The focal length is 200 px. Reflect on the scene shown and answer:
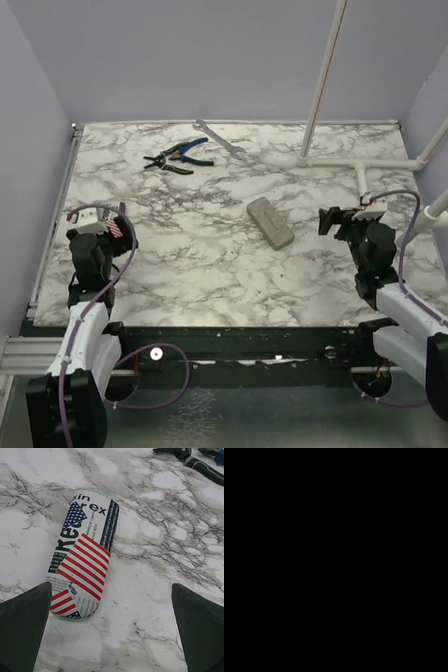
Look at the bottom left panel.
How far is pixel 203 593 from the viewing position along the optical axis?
0.261 metres

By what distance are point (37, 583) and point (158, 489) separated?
0.742 feet

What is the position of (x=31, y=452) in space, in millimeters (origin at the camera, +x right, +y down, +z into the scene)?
(-119, -161, 305)

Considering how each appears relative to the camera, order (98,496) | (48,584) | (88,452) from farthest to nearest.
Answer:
(88,452), (98,496), (48,584)

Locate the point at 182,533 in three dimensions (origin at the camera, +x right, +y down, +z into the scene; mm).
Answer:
(103, -40, 292)

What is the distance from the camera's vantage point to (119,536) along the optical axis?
27.3 centimetres

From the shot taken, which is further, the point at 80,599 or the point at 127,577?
the point at 127,577

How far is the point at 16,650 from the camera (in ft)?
0.328

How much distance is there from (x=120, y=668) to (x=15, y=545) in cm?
18.5

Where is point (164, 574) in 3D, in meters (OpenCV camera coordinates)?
(0.069, 0.019, 0.262)

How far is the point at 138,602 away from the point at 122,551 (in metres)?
0.070

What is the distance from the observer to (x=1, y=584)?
0.744 ft

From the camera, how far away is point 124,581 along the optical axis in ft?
0.819

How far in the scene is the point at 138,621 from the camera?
234 mm

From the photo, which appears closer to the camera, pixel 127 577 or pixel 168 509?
pixel 127 577

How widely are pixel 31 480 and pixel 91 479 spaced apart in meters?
0.083

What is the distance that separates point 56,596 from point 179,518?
0.211 meters

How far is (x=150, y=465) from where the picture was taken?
1.096 ft

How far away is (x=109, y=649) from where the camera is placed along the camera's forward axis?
21.8cm

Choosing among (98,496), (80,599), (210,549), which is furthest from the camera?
(210,549)

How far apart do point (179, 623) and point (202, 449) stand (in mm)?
344

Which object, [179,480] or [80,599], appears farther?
[179,480]

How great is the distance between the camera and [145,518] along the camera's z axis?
0.957ft
